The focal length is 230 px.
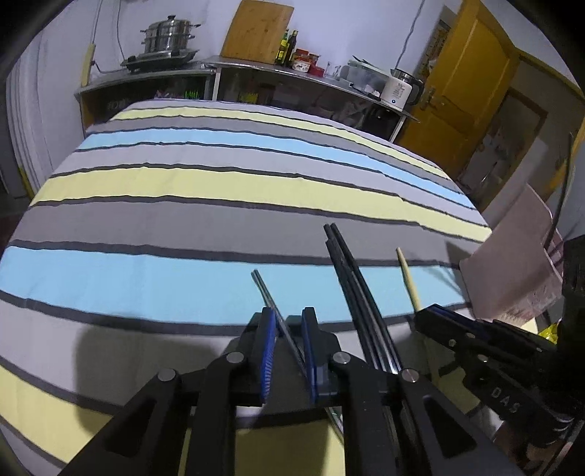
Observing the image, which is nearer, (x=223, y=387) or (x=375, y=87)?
(x=223, y=387)

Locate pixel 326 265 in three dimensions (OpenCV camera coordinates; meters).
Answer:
(0.026, 0.007, 0.162)

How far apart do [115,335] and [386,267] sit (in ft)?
0.661

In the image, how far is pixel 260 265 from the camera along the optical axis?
14.7cm

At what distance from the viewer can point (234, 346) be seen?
11.2cm

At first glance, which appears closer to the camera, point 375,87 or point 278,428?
point 278,428

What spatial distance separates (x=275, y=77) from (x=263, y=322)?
4.554ft

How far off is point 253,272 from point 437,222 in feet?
0.856

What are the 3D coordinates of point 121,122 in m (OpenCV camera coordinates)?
(-0.255, -0.202, 0.224)

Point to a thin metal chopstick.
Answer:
[272, 304]

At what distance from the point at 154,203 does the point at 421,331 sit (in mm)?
228

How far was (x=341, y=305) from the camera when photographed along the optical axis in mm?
145

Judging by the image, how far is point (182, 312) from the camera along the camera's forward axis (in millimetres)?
114

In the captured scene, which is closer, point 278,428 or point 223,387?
point 223,387

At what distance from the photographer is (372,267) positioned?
172 mm

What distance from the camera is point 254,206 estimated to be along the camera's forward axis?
17.9cm

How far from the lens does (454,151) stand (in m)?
1.282

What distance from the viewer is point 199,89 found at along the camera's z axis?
751 millimetres
